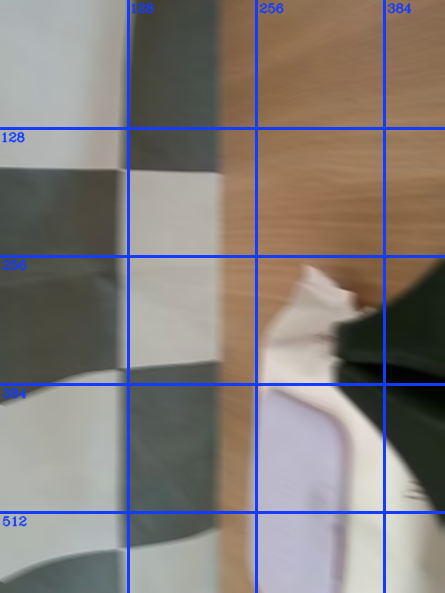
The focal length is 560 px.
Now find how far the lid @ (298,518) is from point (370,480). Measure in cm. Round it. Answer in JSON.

{"estimate_cm": 5}

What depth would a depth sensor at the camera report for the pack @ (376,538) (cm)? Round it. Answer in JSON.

{"estimate_cm": 23}

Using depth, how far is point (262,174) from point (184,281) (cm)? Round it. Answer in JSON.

{"estimate_cm": 11}

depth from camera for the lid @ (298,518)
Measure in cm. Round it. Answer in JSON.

{"estimate_cm": 26}

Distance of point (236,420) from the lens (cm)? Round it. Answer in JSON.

{"estimate_cm": 46}

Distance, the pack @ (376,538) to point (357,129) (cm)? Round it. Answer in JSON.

{"estimate_cm": 21}

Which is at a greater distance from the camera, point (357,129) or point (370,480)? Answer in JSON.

{"estimate": "point (357,129)"}

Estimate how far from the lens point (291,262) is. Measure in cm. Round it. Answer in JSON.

{"estimate_cm": 38}

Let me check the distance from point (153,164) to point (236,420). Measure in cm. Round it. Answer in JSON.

{"estimate_cm": 21}

